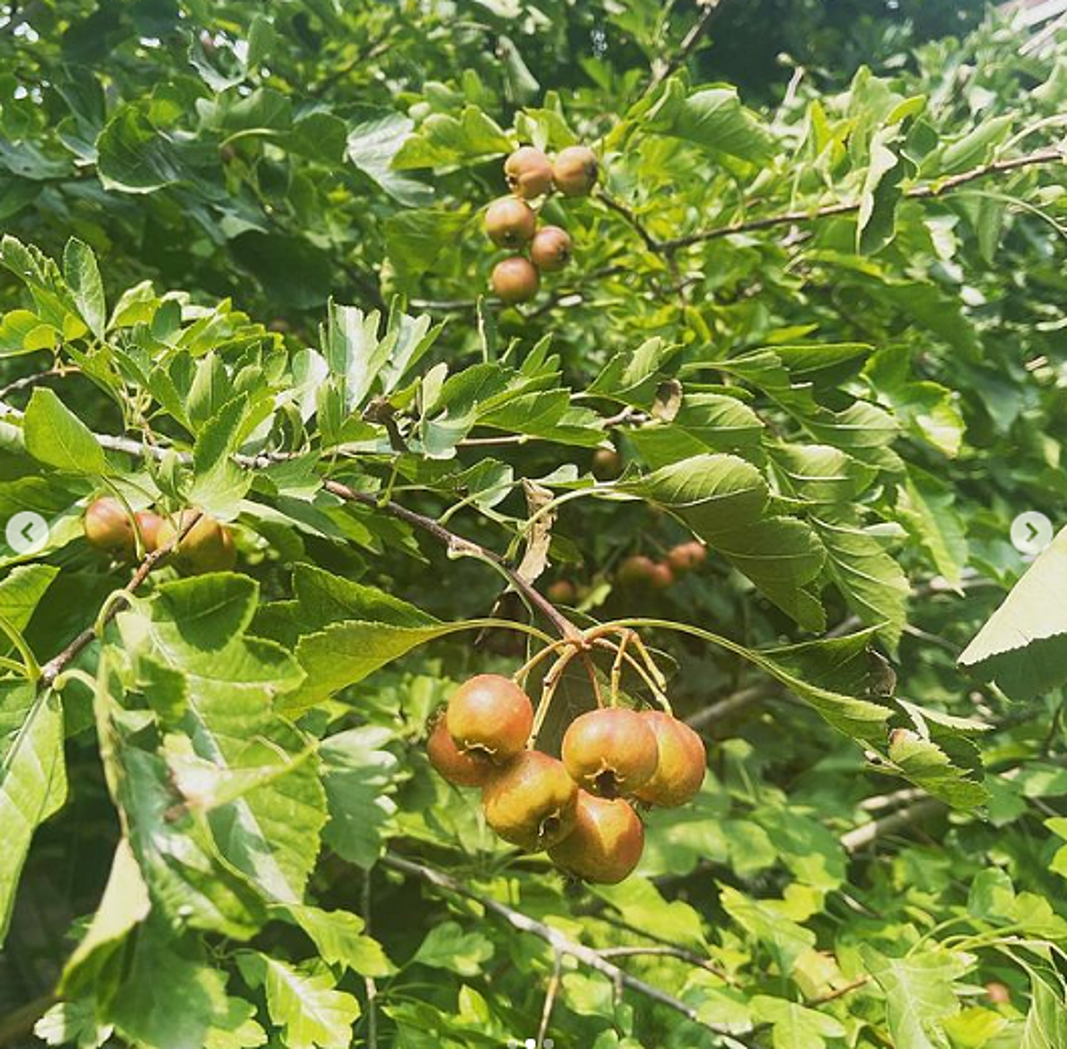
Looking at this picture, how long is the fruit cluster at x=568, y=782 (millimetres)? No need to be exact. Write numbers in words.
fifty-seven millimetres
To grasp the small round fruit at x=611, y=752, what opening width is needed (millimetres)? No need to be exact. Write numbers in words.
nineteen millimetres
